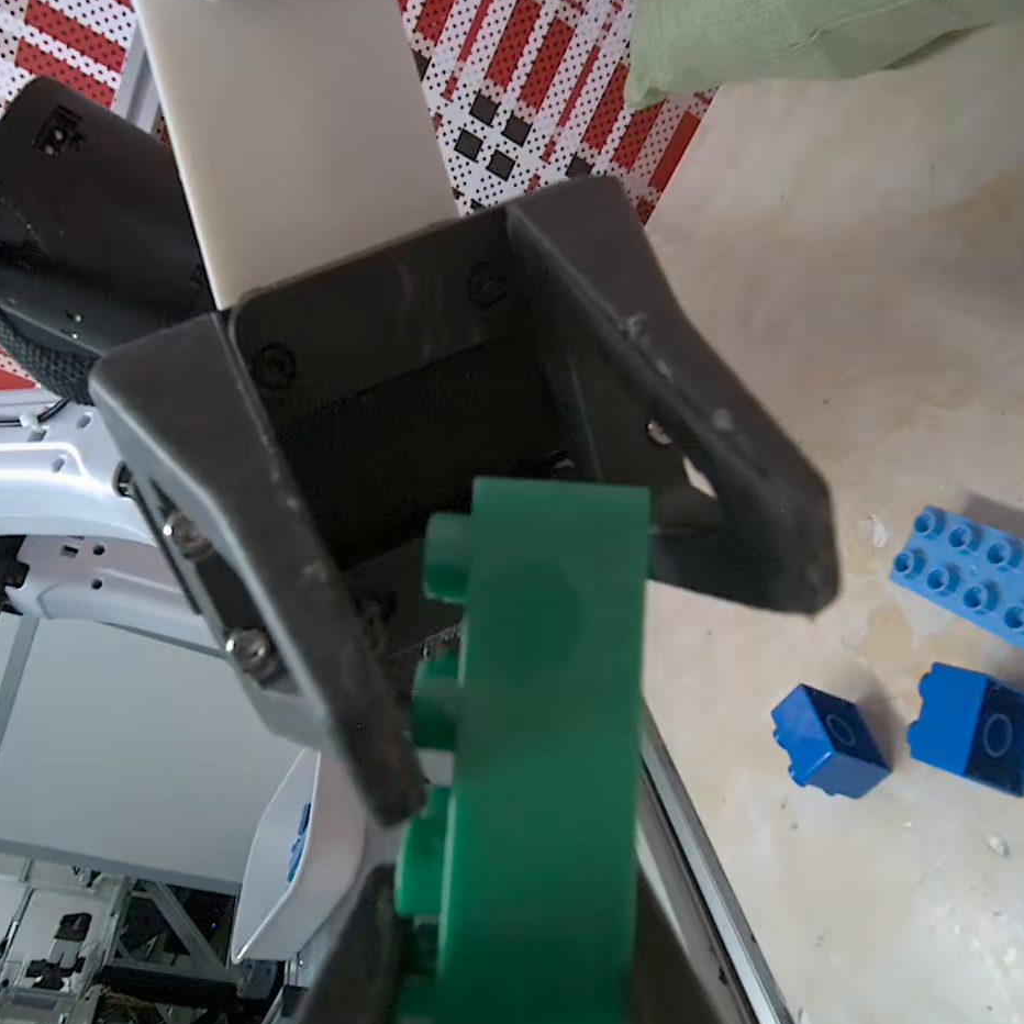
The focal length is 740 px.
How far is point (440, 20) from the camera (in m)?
0.628
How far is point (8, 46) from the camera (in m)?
0.574
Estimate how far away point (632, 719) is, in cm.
8.3
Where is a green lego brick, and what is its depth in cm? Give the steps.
Position in the image: (530, 767)
Edge pixels: (413, 822), (636, 832)
Size in pixels = √((636 − 413)² + (832 − 822)²) = 223 px
Physical size ≈ 2.5 cm
Depth = focal length × physical size ÷ size in pixels = 740 × 2.5 ÷ 223 = 8.3 cm
